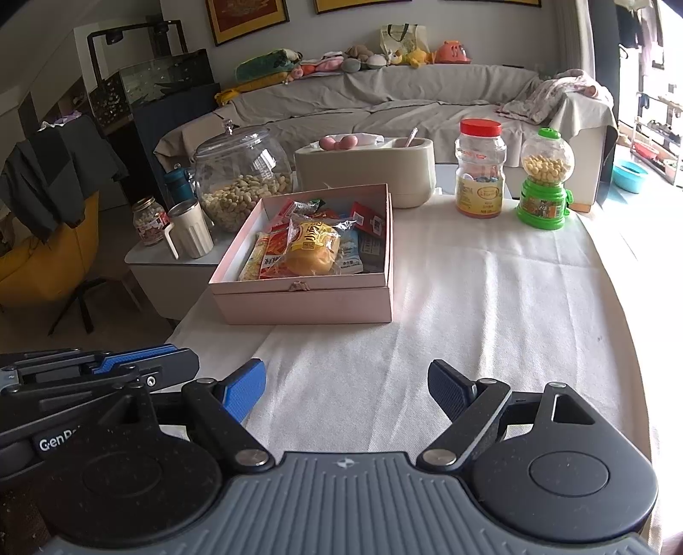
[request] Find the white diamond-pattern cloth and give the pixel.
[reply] white diamond-pattern cloth not found
[request] Taking depth into account, what's the distance between the yellow bun near (x=310, y=256) and the spot at pixel (x=401, y=413) (inches)? Number only.
[reply] 7.0
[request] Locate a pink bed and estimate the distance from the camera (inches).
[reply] not in the image
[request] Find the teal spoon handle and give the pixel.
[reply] not in view
[request] Locate a red cap and estimate the distance from the camera (inches).
[reply] (x=481, y=128), 15.0 in
